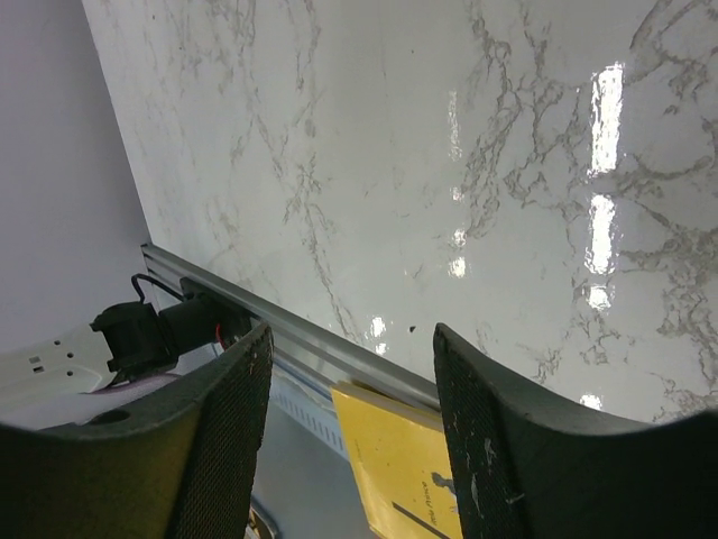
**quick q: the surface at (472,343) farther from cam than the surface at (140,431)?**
Yes.

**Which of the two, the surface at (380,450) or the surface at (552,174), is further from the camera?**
The surface at (380,450).

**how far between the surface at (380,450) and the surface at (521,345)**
15.7cm.

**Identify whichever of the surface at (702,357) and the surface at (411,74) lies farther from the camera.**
The surface at (411,74).

